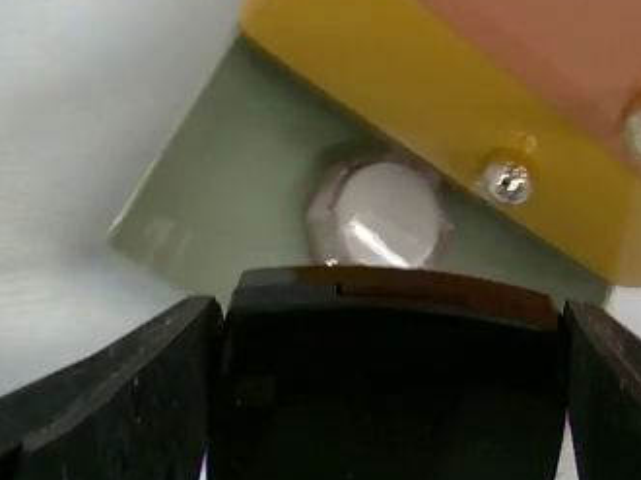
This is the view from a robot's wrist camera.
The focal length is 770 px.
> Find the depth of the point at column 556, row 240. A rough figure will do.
13 in
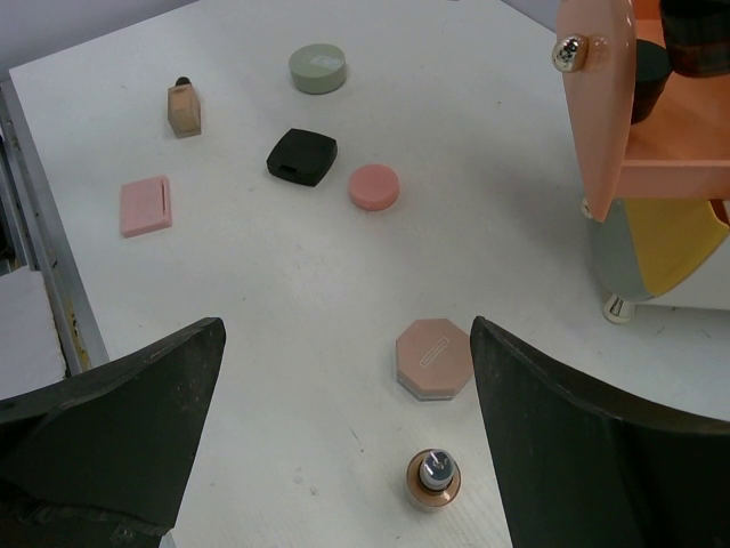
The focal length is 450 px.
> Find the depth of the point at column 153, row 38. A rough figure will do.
28 in
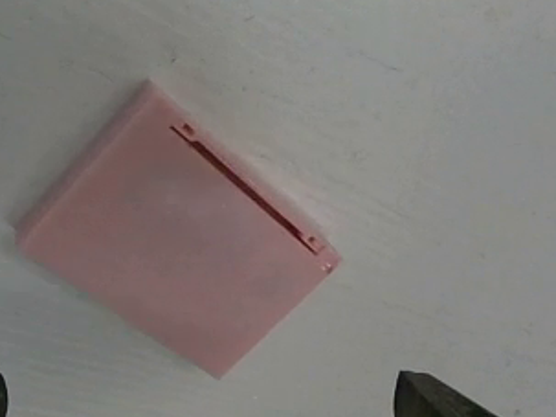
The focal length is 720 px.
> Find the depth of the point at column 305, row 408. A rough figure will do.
9 in
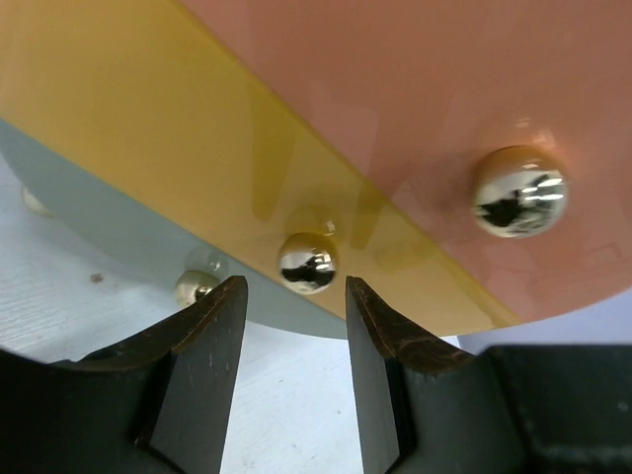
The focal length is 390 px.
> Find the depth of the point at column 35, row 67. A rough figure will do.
4 in
